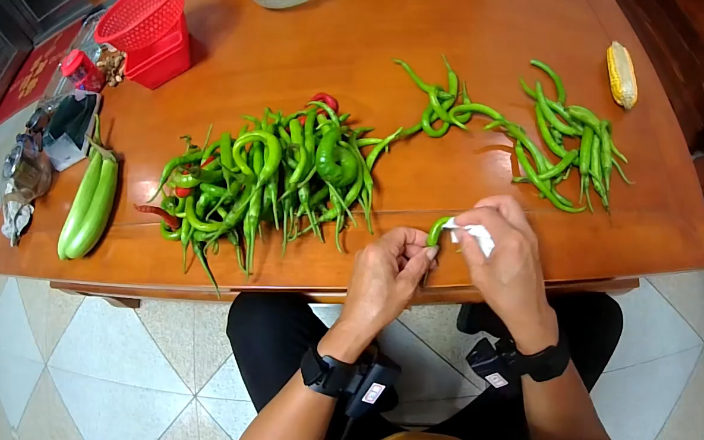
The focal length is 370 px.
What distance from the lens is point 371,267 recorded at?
0.329 m

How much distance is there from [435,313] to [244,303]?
535mm

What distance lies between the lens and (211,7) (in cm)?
62.5

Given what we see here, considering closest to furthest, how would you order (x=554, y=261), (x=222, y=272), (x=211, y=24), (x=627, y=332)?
(x=554, y=261), (x=222, y=272), (x=211, y=24), (x=627, y=332)

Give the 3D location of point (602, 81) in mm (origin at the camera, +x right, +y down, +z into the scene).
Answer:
(388, -228, 449)

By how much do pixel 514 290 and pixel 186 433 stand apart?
1.005 m

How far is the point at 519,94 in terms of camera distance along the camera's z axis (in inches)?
17.52

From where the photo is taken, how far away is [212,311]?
3.180 feet

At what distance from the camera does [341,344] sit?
0.315 m

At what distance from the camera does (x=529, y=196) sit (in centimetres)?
40.1

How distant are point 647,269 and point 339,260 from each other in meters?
0.402

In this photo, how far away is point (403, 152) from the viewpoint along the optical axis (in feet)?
1.431

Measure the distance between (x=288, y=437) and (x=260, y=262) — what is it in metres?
0.198

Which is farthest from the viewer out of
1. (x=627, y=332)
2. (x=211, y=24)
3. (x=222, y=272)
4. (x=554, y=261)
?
(x=627, y=332)

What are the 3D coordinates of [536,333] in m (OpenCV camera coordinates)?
(0.162, 0.101, 0.283)

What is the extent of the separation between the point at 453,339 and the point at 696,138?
116.3cm

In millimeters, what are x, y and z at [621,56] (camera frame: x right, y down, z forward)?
(420, -274, 427)

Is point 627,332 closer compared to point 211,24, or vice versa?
point 211,24

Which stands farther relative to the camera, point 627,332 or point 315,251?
point 627,332

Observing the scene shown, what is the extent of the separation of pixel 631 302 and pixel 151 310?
4.767 ft

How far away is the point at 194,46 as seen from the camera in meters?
0.573

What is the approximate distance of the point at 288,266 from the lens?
16.02 inches
